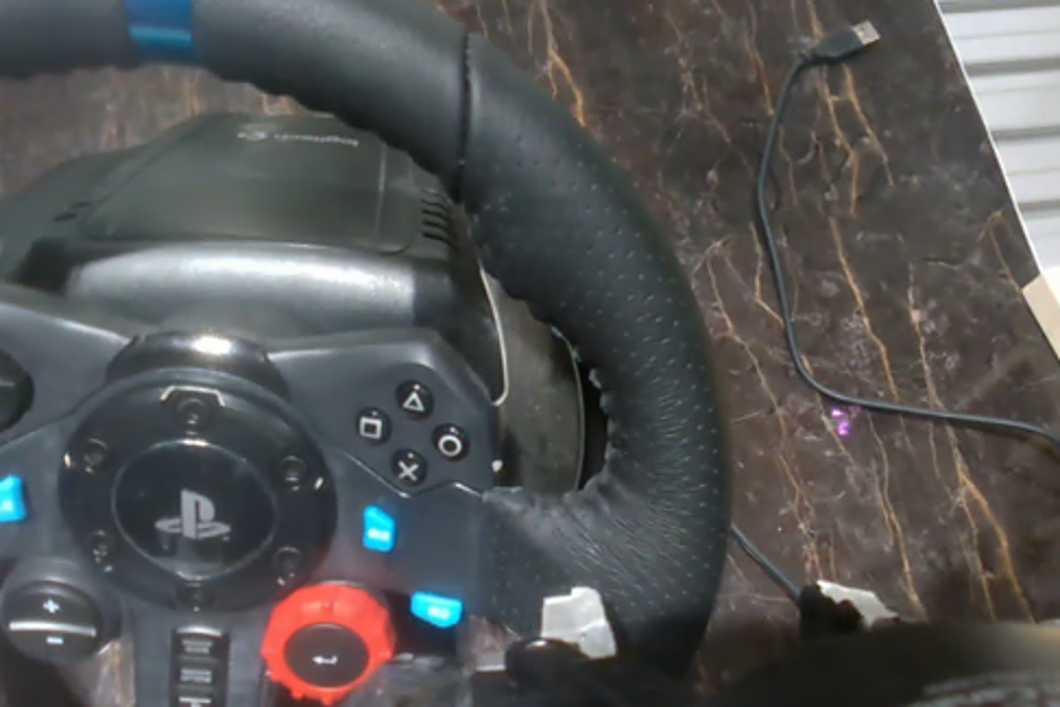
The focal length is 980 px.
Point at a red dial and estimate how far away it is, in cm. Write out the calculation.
Position in the image: (330, 636)
Edge pixels: (277, 681), (373, 598)
Apparent size = sqrt((373 - 277)^2 + (681 - 598)^2) = 127 px
Physical size: about 3.6 cm
Depth = focal length * physical size / apparent size = 980 * 3.6 / 127 = 27.8 cm
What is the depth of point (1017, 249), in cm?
50.0
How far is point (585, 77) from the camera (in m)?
0.52
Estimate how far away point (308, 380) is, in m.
0.25
